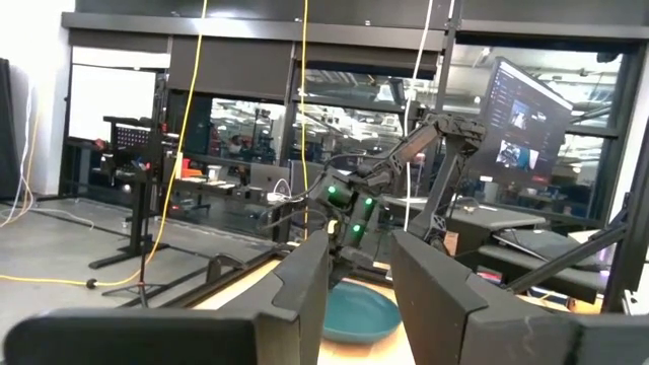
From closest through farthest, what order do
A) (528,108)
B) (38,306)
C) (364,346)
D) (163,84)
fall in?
(364,346) → (528,108) → (38,306) → (163,84)

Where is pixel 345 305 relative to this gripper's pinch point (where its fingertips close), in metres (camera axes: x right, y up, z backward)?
(0.023, -0.206, -0.507)

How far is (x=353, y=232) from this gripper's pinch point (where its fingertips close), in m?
0.514

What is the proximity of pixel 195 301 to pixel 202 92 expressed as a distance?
320.9 cm

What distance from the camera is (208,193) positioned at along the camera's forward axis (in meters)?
2.122

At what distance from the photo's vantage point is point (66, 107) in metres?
3.576

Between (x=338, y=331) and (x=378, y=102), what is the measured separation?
292.5cm

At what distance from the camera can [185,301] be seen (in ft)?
1.714

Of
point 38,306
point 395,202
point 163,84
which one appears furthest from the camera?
point 163,84

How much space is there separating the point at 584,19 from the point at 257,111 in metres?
2.883

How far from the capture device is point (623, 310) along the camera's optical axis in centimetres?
60.9

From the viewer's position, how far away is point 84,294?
1.983 m

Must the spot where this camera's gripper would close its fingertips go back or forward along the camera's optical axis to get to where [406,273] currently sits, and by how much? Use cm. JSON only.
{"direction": "back", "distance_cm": 2.1}

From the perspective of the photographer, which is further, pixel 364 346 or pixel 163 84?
pixel 163 84

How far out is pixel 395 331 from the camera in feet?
1.827

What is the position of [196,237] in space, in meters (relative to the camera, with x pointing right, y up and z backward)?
(-1.325, -0.523, -3.304)

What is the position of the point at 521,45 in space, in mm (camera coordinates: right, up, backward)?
(1650, 1197, -2759)

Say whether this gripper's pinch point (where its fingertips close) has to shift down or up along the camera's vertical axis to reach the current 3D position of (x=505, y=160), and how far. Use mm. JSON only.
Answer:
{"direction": "up", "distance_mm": 102}

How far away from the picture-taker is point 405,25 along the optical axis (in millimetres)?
2826

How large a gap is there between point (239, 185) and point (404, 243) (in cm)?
223.9

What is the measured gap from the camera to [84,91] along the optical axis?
11.397 ft

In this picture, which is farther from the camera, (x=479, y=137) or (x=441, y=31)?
(x=441, y=31)

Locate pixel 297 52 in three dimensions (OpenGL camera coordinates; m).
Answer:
(-0.283, 1.267, -3.099)

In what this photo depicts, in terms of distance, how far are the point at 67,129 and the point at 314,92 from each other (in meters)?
2.777

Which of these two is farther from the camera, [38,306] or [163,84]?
[163,84]

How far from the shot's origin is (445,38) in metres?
2.835

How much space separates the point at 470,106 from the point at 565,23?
88.7cm
